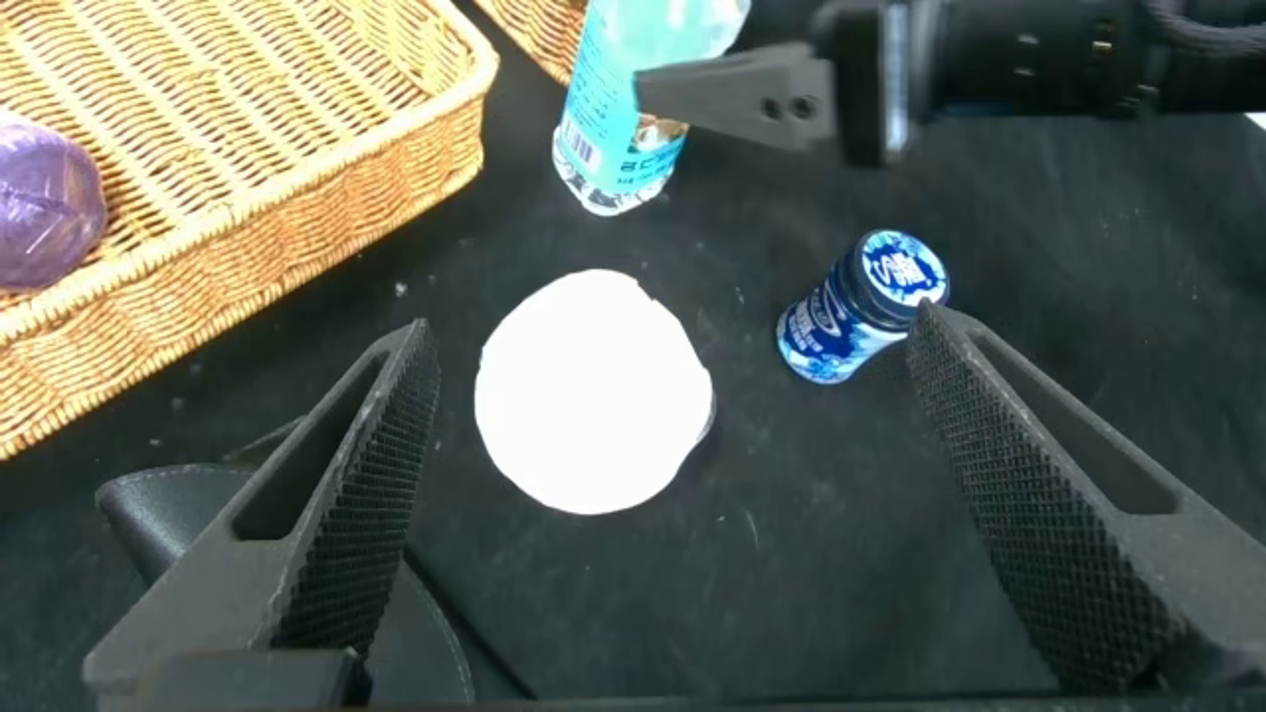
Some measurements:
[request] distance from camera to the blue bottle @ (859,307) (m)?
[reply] 0.285m
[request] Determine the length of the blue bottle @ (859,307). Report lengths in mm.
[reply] 88mm
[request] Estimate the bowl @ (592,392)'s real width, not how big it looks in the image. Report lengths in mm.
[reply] 103mm
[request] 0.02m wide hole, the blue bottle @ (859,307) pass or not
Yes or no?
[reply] no
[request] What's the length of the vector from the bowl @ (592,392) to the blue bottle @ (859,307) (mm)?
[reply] 125mm
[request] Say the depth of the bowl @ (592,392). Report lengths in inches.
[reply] 11.0in
